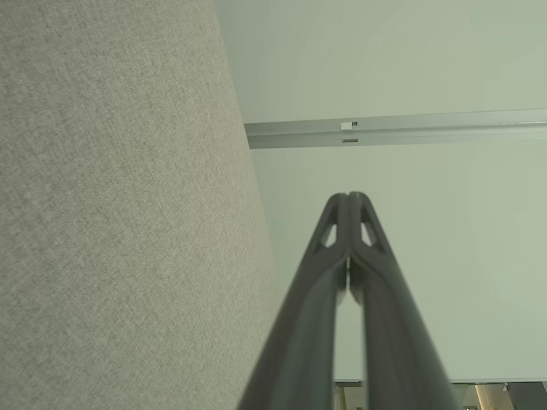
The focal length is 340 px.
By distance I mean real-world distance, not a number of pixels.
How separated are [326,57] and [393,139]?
22.6 cm

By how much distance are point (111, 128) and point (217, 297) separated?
0.185 meters

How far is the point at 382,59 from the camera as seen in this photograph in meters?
0.618

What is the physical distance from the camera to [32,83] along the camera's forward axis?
6.33 inches

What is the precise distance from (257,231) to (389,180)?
1.477 feet

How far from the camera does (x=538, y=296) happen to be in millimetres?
867

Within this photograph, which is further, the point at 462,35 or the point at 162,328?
the point at 462,35

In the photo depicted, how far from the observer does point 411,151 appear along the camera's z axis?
72.5cm

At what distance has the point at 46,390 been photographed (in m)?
0.175

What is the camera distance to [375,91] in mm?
656

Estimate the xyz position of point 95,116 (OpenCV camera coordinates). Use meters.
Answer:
(-0.093, -0.047, 0.194)

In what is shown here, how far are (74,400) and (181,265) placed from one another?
0.105 m

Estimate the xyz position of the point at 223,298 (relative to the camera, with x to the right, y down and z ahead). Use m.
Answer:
(-0.047, 0.089, 0.343)

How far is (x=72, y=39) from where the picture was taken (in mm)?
178

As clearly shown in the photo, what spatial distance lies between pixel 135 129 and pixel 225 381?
254 millimetres

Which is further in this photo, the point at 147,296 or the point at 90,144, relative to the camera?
the point at 147,296

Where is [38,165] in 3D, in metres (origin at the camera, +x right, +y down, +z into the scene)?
(-0.103, -0.018, 0.166)

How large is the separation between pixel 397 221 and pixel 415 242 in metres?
0.087

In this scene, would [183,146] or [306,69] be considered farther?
[306,69]

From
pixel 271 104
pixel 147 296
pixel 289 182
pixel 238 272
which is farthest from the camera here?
pixel 289 182

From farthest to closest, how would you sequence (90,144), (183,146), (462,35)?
(462,35)
(183,146)
(90,144)

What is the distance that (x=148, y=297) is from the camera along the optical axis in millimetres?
239

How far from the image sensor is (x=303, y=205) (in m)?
0.864
